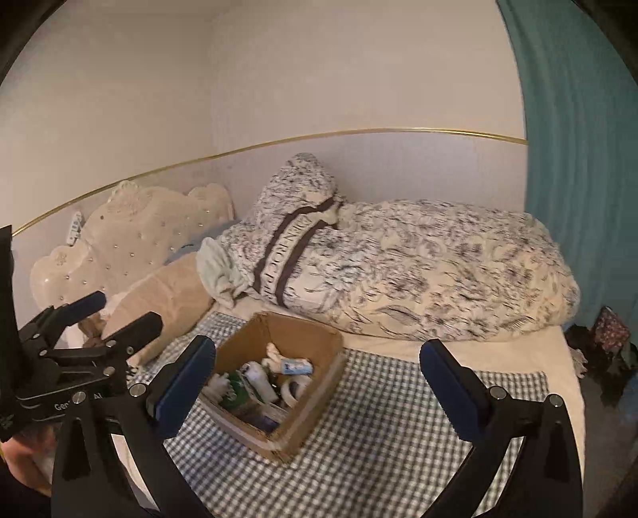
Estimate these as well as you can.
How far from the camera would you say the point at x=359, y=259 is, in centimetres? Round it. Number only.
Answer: 70
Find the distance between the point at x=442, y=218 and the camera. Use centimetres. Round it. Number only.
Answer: 76
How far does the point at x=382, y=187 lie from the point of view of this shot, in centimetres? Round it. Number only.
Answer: 123
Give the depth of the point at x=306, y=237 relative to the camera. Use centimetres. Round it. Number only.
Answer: 76
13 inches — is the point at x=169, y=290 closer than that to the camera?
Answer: No.
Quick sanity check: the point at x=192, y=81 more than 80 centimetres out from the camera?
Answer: Yes.
